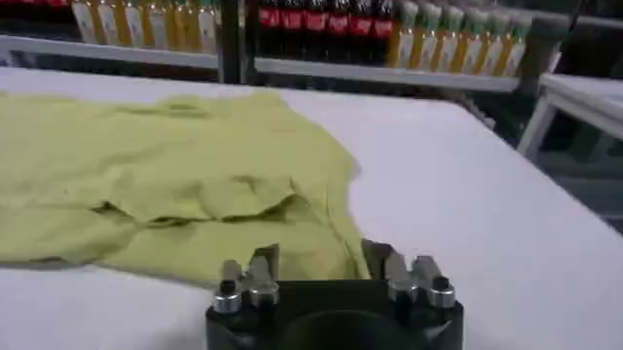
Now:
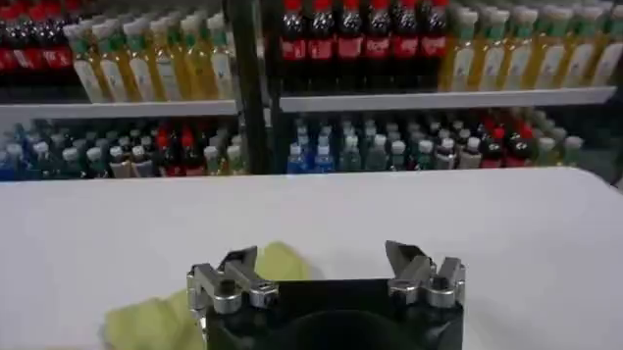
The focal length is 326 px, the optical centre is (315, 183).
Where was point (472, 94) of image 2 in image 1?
[411, 72]
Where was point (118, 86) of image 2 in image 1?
[111, 30]
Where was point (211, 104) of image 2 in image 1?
[195, 56]
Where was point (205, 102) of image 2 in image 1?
[190, 54]
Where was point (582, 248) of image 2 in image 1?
[430, 132]
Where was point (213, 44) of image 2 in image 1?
[201, 4]
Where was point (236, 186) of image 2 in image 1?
[217, 88]
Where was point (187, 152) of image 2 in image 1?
hidden
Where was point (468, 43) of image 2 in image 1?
[410, 30]
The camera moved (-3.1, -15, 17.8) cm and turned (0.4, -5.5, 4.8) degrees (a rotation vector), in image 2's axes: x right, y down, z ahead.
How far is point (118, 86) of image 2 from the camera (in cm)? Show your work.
Same point in image 1: (111, 30)
Lens distortion: small
Without the rotation = (111, 30) rotated by (-0.4, 5.5, -4.8) degrees = (142, 56)
Disparity in y = 56 - 86 = -30 px
Pixels from centre = 56 - 183 = -127 px
Depth = (focal length * move down - pixels from centre * move ahead) / disparity = (326 * (-15) - (-127) * 17.8) / (-30) = (-4890 - (-2260.6)) / (-30) = -2629.4 / (-30) = 87.6 cm
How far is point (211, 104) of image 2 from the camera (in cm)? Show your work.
Same point in image 1: (195, 56)
Lens distortion: small
Without the rotation = (195, 56) rotated by (-0.4, 5.5, -4.8) degrees = (220, 71)
Disparity in y = 71 - 104 = -33 px
Pixels from centre = 71 - 183 = -112 px
Depth = (focal length * move down - pixels from centre * move ahead) / disparity = (326 * (-15) - (-112) * 17.8) / (-33) = (-4890 - (-1993.6)) / (-33) = -2896.4 / (-33) = 87.8 cm
